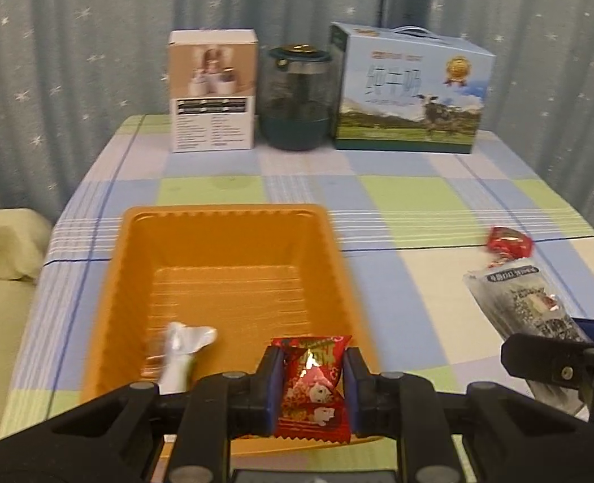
The z-distance from the camera to the spot at pixel 267,119 is 67 cm.
Seen from the camera, the spot at pixel 182,228 lies at a depth of 43 cm.
Between the spot at pixel 395,39 and the spot at pixel 584,24, the one closer to the camera is the spot at pixel 395,39.
The estimated depth of the spot at pixel 251,127 from the camera is 66 cm.
The spot at pixel 156,34 appears at a camera distance of 73 cm.
The z-distance from the camera to the spot at pixel 47,189 is 90 cm.
